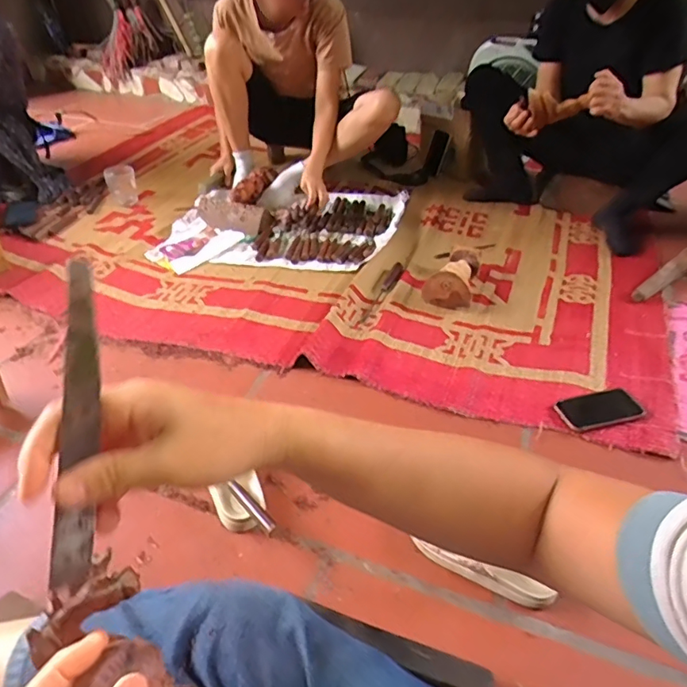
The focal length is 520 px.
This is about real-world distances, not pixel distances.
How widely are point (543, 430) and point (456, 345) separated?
0.869 ft

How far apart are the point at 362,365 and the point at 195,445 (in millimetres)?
772

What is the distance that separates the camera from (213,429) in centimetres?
28.3

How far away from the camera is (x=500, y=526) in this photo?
34.3 centimetres

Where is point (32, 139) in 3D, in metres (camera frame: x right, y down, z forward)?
(-1.011, -0.663, 1.692)

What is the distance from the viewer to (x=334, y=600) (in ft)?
2.332

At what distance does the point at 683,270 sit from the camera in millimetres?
1294

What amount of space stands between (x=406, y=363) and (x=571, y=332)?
0.370 meters

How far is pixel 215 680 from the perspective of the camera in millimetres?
414

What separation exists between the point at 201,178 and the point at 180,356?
3.081 feet

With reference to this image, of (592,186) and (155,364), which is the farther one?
(592,186)

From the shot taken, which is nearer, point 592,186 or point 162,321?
point 162,321

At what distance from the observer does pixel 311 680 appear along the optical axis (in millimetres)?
414

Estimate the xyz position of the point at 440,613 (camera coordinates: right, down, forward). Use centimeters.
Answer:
(13.1, 36.5, 70.5)

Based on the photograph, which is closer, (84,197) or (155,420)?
(155,420)

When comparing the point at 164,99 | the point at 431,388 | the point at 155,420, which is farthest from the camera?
the point at 164,99

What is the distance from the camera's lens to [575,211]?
4.988 feet

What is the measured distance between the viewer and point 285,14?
141.9cm

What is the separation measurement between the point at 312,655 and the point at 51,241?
1390 mm

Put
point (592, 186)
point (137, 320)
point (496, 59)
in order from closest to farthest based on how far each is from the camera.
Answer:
point (137, 320) < point (592, 186) < point (496, 59)

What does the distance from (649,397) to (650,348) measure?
0.166 meters

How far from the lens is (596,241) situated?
1.426 m

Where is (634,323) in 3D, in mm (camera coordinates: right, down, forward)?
(632, -44, 1133)
